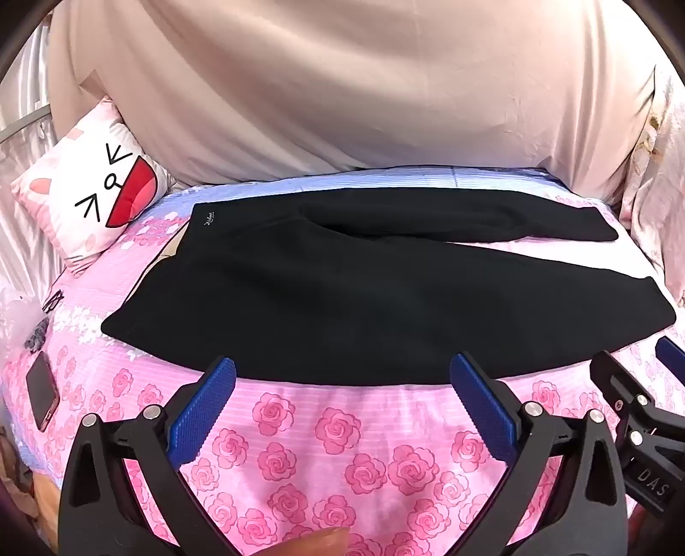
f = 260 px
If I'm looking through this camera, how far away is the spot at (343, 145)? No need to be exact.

It's about 47 cm away.

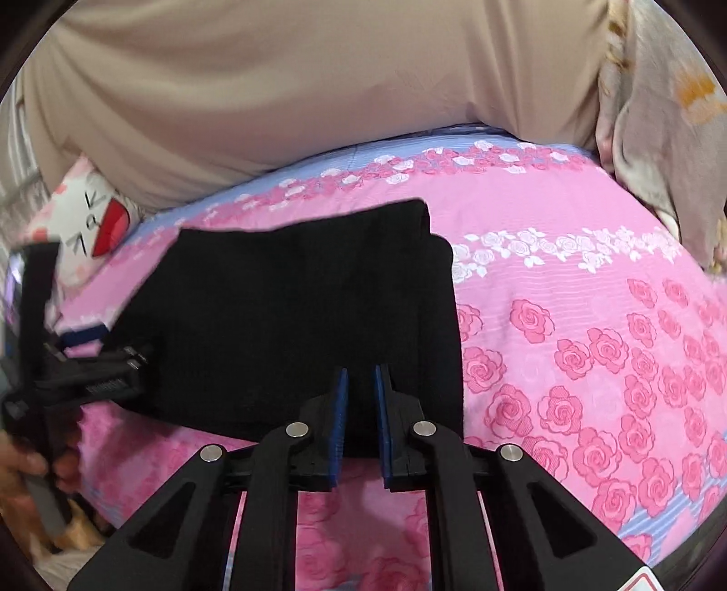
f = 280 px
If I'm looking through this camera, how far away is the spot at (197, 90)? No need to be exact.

It's about 34 cm away.

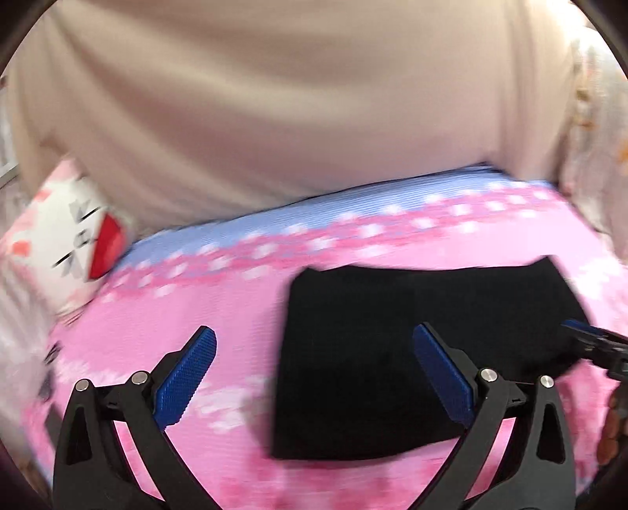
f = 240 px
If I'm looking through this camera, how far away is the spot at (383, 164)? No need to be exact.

It's about 44 cm away.

